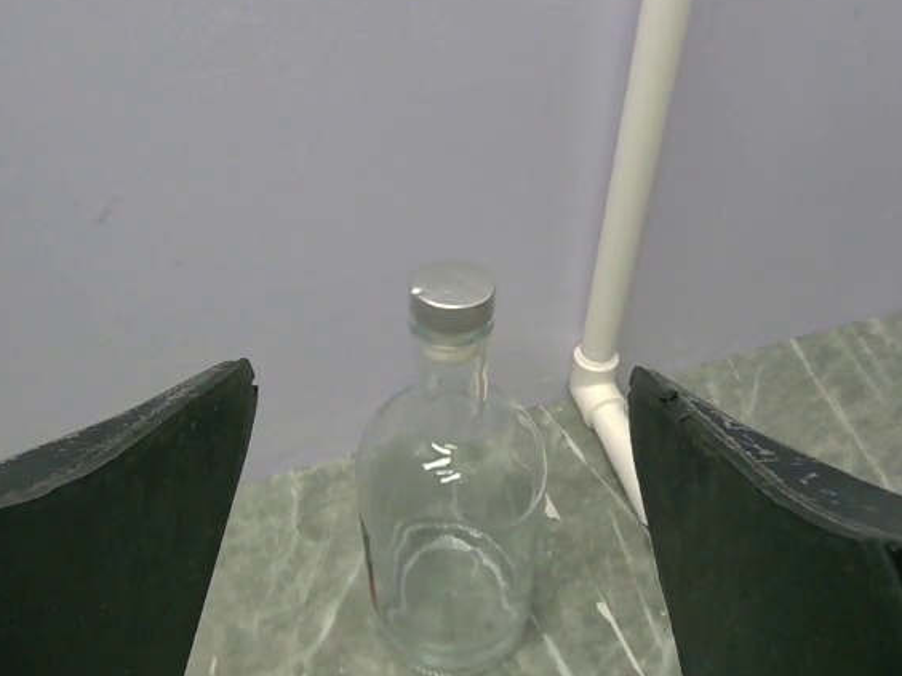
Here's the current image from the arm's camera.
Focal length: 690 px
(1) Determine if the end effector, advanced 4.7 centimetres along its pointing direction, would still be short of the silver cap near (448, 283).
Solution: Yep.
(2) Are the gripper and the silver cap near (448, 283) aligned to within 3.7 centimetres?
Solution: Nope.
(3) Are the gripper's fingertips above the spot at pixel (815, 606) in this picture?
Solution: Yep.
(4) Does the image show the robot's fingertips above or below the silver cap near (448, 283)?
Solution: Below.
